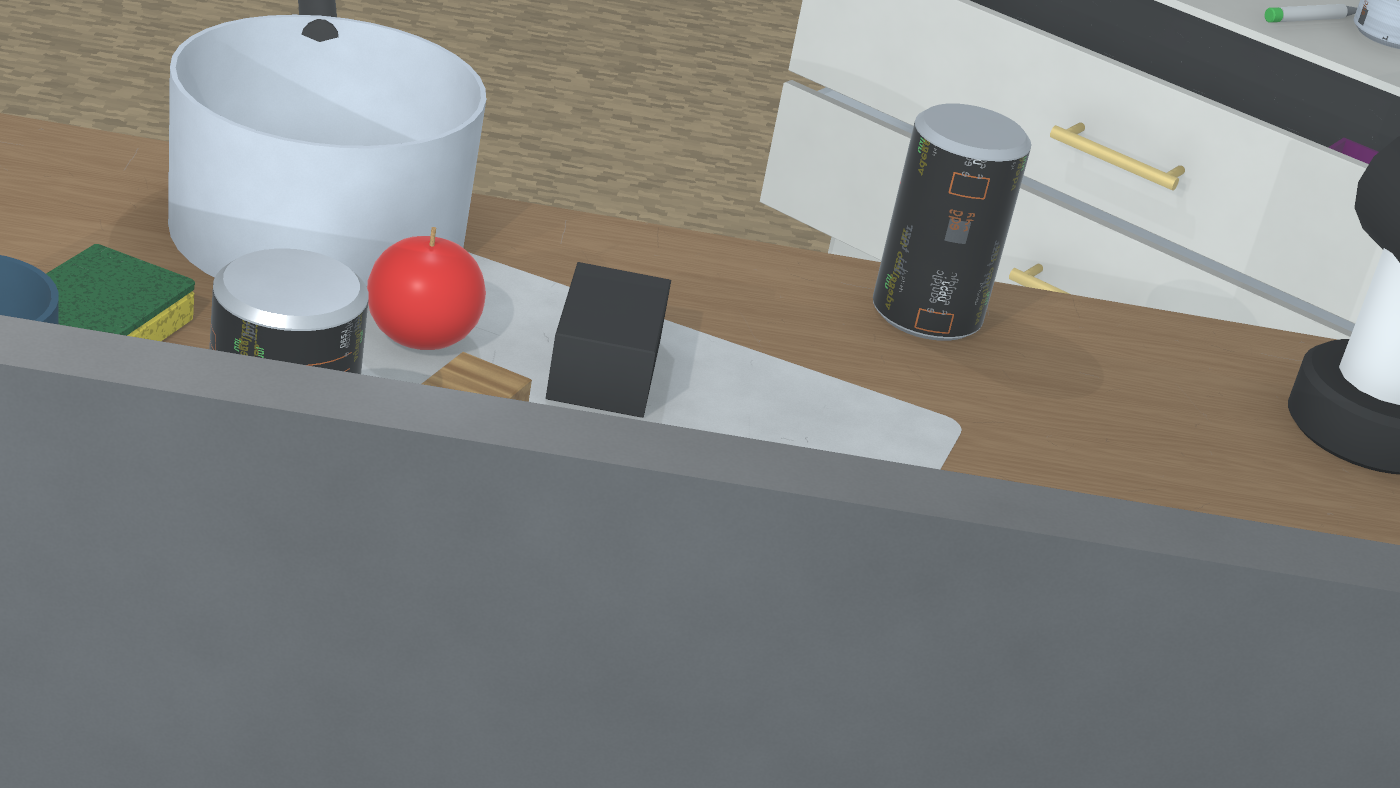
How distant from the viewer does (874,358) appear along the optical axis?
1199 millimetres

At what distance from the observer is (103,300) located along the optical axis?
1.07 metres

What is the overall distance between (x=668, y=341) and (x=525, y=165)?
5.818ft

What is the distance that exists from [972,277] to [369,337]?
33.9 cm

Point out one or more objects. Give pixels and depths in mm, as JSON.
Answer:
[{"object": "can", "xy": [950, 221], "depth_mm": 1185}]

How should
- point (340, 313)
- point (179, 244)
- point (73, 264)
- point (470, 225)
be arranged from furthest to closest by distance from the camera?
point (470, 225) → point (179, 244) → point (73, 264) → point (340, 313)

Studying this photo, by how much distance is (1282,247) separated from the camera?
1706 mm

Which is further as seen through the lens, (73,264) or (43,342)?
(73,264)

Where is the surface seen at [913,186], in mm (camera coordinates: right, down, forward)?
(119, -115, 1191)

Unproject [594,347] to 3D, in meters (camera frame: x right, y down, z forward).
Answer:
(-0.053, -0.024, 1.085)

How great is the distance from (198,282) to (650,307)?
9.61 inches

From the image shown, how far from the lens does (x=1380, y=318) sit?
116.8 cm

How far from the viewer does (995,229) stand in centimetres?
119.4

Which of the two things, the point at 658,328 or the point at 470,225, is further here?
the point at 470,225

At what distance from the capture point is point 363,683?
515 millimetres

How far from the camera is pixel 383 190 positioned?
44.07 inches

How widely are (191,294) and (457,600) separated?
642mm

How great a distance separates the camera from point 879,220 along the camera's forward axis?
1.93 metres
